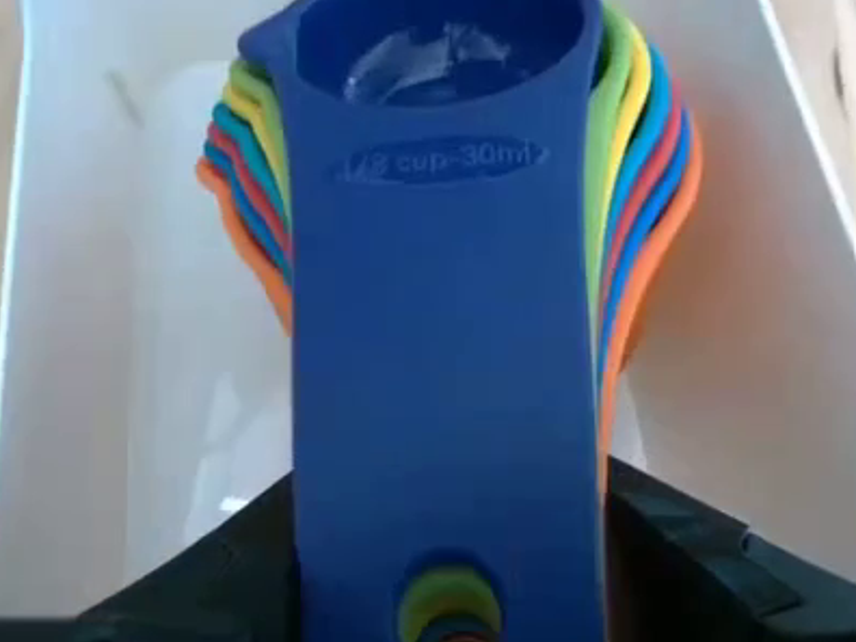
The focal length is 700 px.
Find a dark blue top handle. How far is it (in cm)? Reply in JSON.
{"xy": [426, 57], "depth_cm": 10.2}
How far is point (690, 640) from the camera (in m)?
0.071
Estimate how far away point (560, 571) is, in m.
0.070
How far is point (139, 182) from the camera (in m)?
0.193
